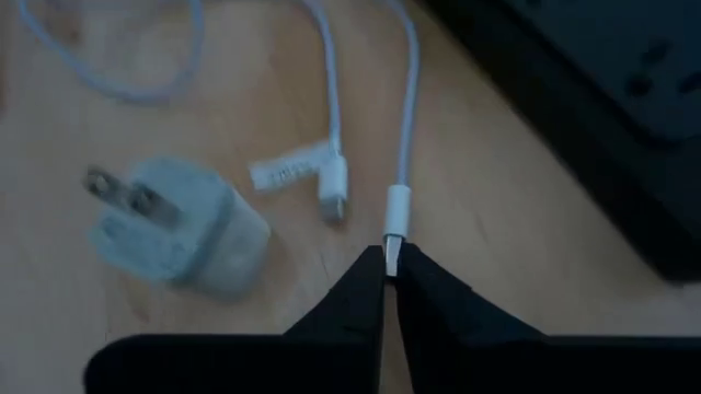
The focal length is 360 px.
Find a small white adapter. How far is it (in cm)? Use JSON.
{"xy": [181, 233], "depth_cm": 9.0}
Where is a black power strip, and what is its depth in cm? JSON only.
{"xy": [593, 60], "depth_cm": 10.8}
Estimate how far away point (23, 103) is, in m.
0.176
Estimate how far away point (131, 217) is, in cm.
9.2
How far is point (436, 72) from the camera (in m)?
0.151
